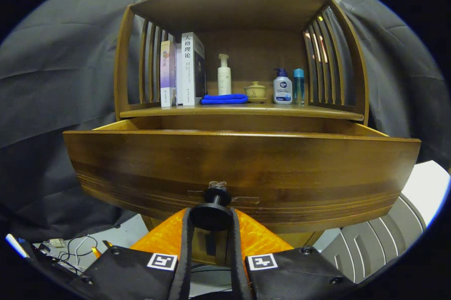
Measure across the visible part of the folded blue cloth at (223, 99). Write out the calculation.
Real size ≈ 13.8 cm
Endpoints: (201, 100), (248, 98)
Size in the image = √((248 - 201)² + (100 - 98)²) = 47 px
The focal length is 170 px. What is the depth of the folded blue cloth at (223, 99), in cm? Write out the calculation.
Depth = focal length · real size / size in the image = 170 · 13.8 / 47 = 49.9 cm
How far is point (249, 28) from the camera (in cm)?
49.9
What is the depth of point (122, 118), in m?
0.356
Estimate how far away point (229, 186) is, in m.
0.155
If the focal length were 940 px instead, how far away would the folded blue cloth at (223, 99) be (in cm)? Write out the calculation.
Depth = focal length · real size / size in the image = 940 · 13.8 / 47 = 276.0 cm
